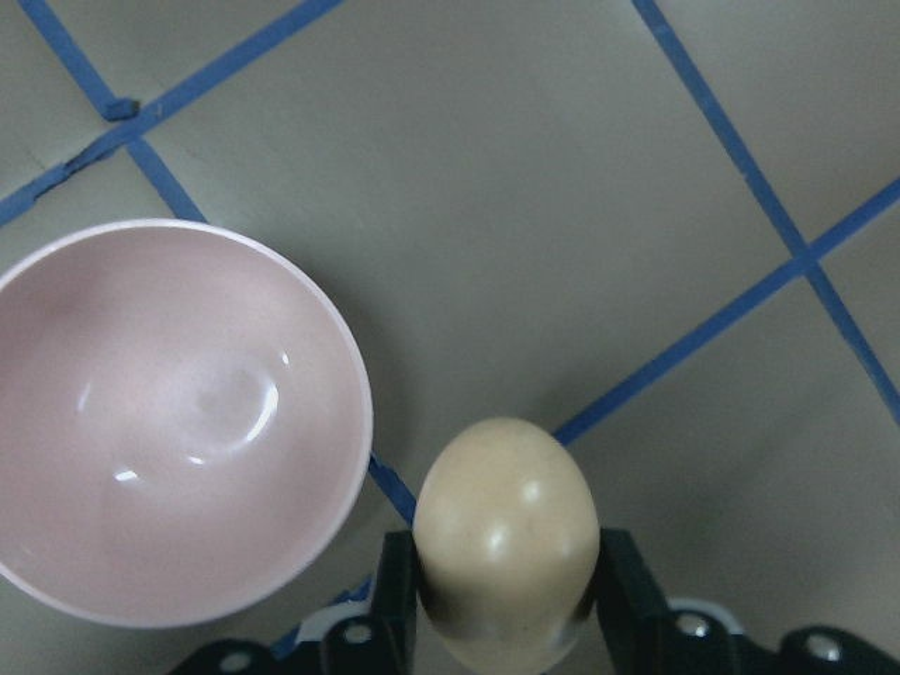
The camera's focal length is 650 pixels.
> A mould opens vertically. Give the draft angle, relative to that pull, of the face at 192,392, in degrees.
86
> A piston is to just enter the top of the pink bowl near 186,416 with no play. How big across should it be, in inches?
5.8
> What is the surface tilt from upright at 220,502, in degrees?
56
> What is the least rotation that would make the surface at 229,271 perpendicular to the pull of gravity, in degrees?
60
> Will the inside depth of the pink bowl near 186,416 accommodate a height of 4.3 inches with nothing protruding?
no
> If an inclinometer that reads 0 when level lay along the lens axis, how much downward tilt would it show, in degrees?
83
